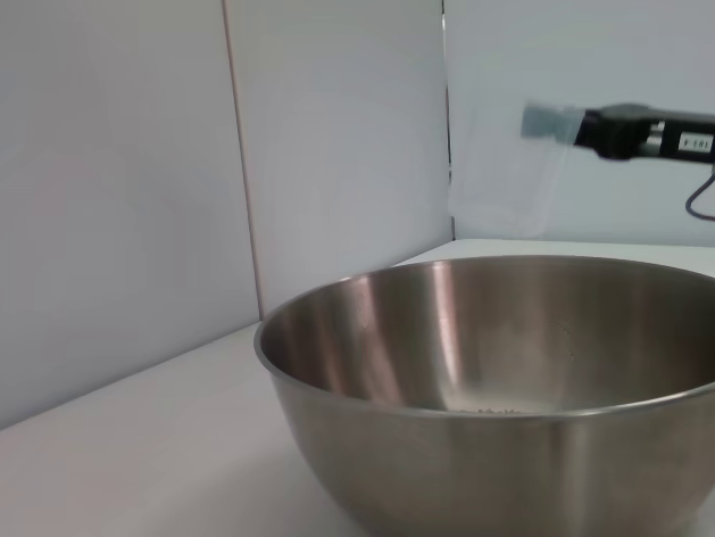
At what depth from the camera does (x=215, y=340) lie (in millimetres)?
595

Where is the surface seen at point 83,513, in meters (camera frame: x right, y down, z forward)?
(-0.135, 0.121, 0.342)

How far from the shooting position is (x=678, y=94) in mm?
747

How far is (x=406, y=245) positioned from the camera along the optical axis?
0.846 m

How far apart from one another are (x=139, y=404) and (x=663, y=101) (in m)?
0.619

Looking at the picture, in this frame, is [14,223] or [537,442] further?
[14,223]

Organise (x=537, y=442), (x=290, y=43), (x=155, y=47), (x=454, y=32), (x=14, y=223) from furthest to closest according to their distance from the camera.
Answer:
1. (x=454, y=32)
2. (x=290, y=43)
3. (x=155, y=47)
4. (x=14, y=223)
5. (x=537, y=442)

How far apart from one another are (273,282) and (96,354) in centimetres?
18.9

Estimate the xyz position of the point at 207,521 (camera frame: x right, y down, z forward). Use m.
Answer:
(-0.070, 0.119, 0.325)

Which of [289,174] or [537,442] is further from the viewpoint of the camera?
[289,174]

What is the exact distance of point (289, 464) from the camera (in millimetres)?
370

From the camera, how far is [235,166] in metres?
0.607

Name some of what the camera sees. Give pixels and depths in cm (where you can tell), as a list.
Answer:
- grain cup (507, 168)
- bowl (493, 452): 21.6 cm

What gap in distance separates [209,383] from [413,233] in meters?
0.421

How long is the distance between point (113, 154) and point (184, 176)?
0.066 m

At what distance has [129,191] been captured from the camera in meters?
0.520

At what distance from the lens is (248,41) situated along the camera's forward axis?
610 mm

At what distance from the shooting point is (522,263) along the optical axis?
1.314 feet
